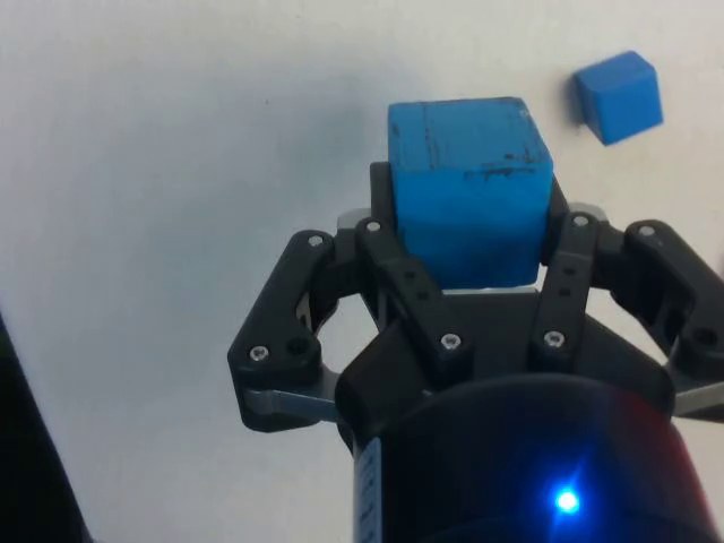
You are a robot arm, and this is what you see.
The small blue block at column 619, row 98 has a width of 0.036 m.
